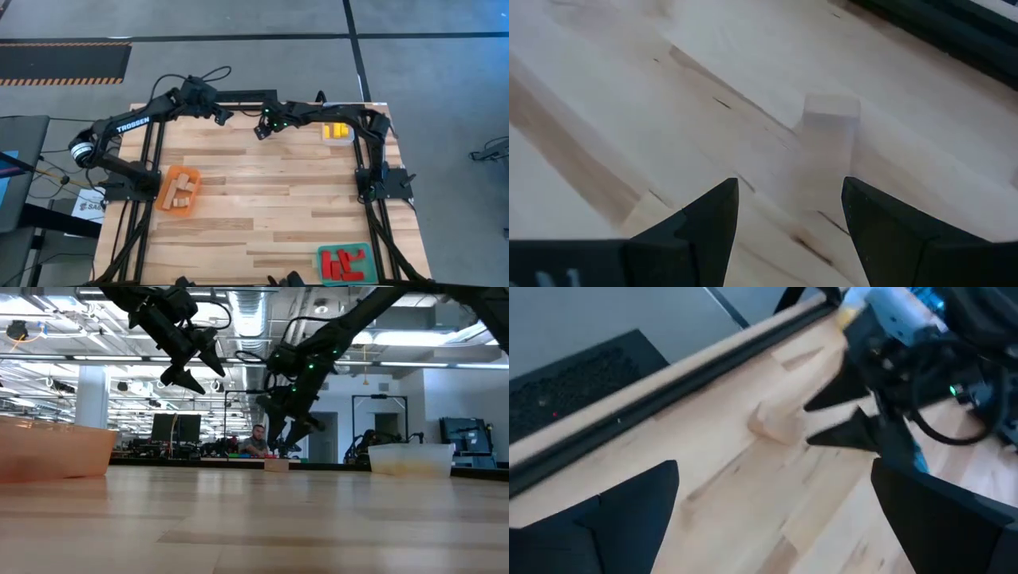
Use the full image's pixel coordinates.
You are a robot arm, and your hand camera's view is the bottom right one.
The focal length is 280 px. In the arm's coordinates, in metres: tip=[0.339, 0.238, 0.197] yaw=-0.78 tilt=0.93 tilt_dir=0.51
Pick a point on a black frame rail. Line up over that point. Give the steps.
Black frame rail: at (688, 379)
Where the gripper would land: (691, 538)
Gap right in the picture ≈ -0.027 m
Gap up in the picture ≈ 0.176 m
Picture right, in the arm's axes = (cos(yaw), sin(yaw)) = (cos(-0.78), sin(-0.78)) = (0.711, -0.703)
Picture up, in the arm's axes = (-sin(yaw), cos(yaw)) = (0.703, 0.711)
Move = gap right × picture right + gap up × picture up = -0.027 × (0.711, -0.703) + 0.176 × (0.703, 0.711) = (0.105, 0.144) m
Target = tip + move = (0.339, 0.238) + (0.105, 0.144) = (0.444, 0.382) m
Length of the move = √(0.105² + 0.144²) = 0.178 m
Lined up before the move (within 0.02 m)? 0.178 ≥ 0.02, so no
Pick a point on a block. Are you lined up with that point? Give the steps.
Block: at (778, 423)
Where the gripper would land: (691, 538)
Gap right in the picture ≈ 0.099 m
Gap up in the picture ≈ 0.147 m
Picture right, in the arm's axes = (cos(yaw), sin(yaw)) = (cos(-0.78), sin(-0.78)) = (0.711, -0.703)
Picture up, in the arm's axes = (-sin(yaw), cos(yaw)) = (0.703, 0.711)
Move = gap right × picture right + gap up × picture up = 0.099 × (0.711, -0.703) + 0.147 × (0.703, 0.711) = (0.174, 0.035) m
Target = tip + move = (0.339, 0.238) + (0.174, 0.035) = (0.513, 0.273) m
Length of the move = √(0.174² + 0.035²) = 0.177 m
Lined up (within 0.02 m)? 0.177 ≥ 0.02, so no
